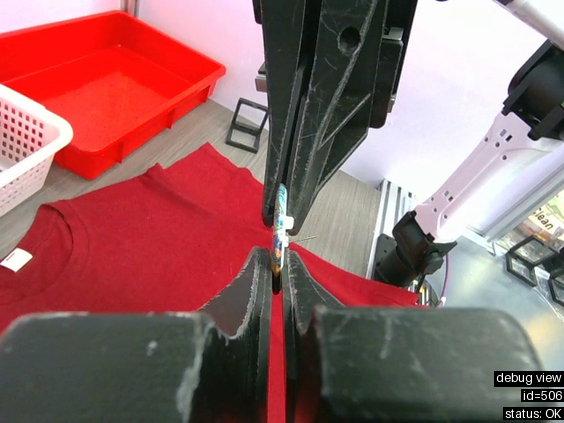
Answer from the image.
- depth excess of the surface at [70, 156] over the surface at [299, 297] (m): 0.408
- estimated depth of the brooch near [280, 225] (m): 0.127
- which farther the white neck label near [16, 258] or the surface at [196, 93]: surface at [196, 93]
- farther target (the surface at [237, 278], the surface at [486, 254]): surface at [486, 254]
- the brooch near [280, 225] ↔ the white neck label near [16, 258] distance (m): 0.427
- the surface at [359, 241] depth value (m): 0.672
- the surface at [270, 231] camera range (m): 0.590
